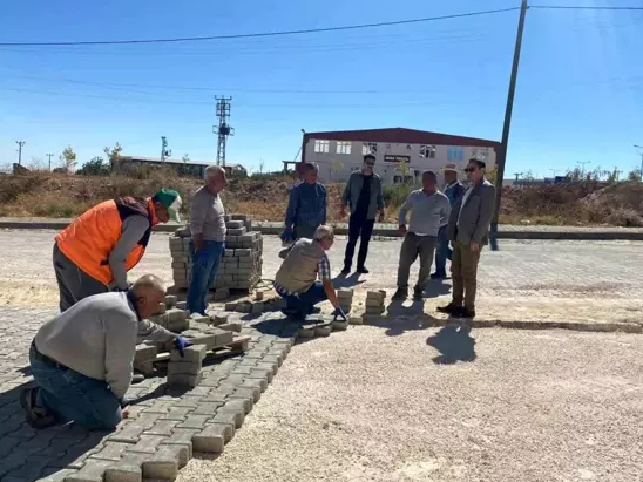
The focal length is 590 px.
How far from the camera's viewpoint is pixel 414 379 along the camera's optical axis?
4981 mm

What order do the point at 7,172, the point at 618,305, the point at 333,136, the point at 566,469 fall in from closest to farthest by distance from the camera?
the point at 566,469 < the point at 618,305 < the point at 7,172 < the point at 333,136

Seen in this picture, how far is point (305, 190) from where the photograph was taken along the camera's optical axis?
8.15m

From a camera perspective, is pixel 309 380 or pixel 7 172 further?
pixel 7 172

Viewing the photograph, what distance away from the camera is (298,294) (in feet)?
21.5

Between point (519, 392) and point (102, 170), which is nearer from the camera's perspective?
point (519, 392)

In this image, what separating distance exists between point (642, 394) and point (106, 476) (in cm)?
400

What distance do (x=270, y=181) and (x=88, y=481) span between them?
2841 cm

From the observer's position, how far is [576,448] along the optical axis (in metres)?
3.73

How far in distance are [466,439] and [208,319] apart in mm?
3000

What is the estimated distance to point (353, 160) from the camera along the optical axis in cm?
4520

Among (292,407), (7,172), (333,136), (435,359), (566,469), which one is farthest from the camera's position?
(333,136)

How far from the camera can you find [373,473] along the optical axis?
3385mm

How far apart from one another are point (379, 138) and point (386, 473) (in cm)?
4386

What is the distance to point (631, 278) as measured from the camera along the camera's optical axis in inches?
400

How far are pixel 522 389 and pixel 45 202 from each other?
23.5 meters

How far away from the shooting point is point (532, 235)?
17.1 m

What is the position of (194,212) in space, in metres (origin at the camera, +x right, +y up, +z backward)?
(-1.35, 0.30, -6.27)

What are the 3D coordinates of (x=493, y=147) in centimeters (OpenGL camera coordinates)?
(1345, 735, -4597)

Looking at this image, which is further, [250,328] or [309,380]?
[250,328]

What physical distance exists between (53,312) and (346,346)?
3590 millimetres

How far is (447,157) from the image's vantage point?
4659cm

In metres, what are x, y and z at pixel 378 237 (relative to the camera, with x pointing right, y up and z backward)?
(1.59, 0.10, -16.45)
